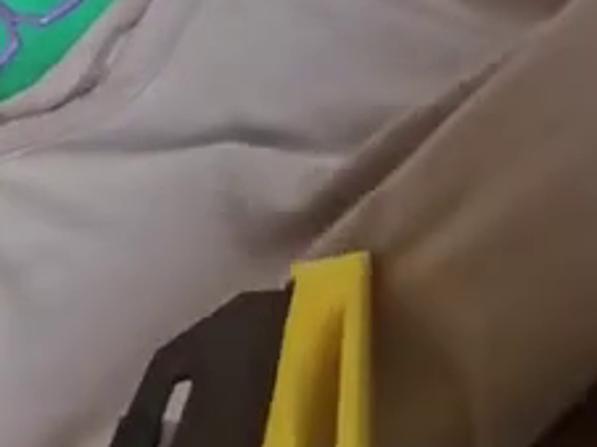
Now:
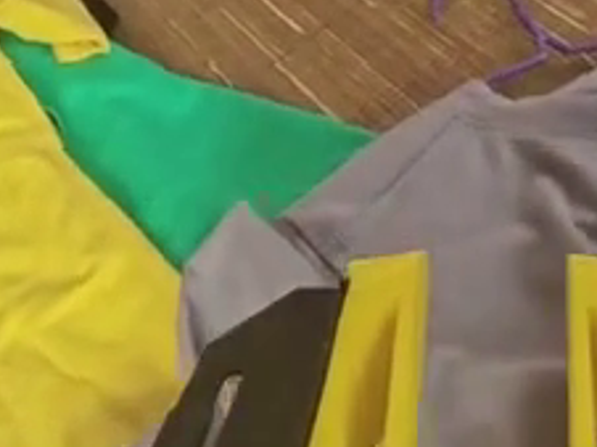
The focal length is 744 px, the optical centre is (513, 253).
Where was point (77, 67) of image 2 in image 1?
out of view
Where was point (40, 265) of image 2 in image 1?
out of view
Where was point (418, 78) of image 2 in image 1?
out of view
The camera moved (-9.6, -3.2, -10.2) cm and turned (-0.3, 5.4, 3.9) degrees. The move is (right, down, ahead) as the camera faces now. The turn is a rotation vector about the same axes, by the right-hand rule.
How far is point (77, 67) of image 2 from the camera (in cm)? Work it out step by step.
In image 1: out of view, so can't triangulate
Depth by eye ≈ 45.8 cm
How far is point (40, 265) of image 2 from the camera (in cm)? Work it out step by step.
In image 1: out of view, so can't triangulate
Depth by eye ≈ 37.2 cm
